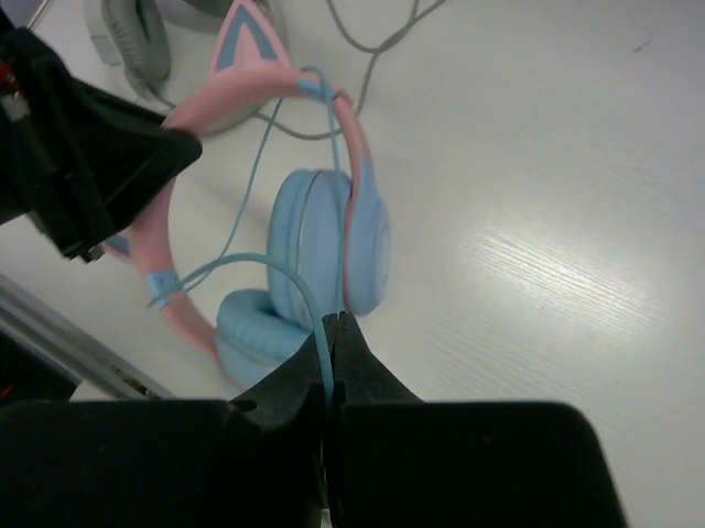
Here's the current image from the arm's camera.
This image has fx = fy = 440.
Say how far pixel 227,123 is from pixel 290,154.
a) 0.047 meters
b) 0.077 meters
b

What is the true 3D distance from pixel 129,91 to pixel 118,284?
a) 0.931 meters
b) 0.426 meters
c) 0.195 meters
d) 2.033 meters
c

Let me know the depth of pixel 129,91.
a) 0.429 meters
b) 0.794 meters
c) 1.472 meters
d) 2.728 meters
a

Give the depth of pixel 227,123 relative to the camera.
a) 0.794 meters
b) 0.261 meters
c) 0.455 meters
c

For pixel 464,394 and pixel 118,284, which is farther from the camera?
a) pixel 118,284
b) pixel 464,394
a

Find the depth of pixel 249,46.
a) 0.449 meters
b) 0.233 meters
c) 0.121 meters
b

Depth to pixel 290,154, please.
a) 0.444 meters
b) 0.854 meters
a

How far away does pixel 344,95 sit from the point where this was shot?
a) 0.223 meters
b) 0.424 meters
a

